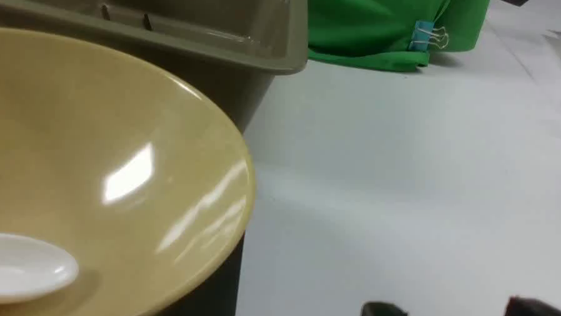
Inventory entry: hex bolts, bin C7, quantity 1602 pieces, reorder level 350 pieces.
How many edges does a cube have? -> Twelve edges
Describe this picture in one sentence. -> A close view of a white surface shows part of a shiny tan dish with a white object in it, a grey-brown bin behind it, and green fabric with a clip at the top.
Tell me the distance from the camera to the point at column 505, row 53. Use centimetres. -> Looks like 80.4cm.
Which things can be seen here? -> A tan dish, a white rounded object, a grey-brown bin, green fabric, a clip, a white surface and some dark tips at the bottom edge.
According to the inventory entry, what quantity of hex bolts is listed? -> The listed quantity is 1602 pieces.
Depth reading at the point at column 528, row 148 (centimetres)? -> Looks like 56.3cm.
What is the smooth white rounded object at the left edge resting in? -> It is resting in the shiny tan dish.
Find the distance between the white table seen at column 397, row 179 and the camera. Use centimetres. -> Depth: 46.1cm.
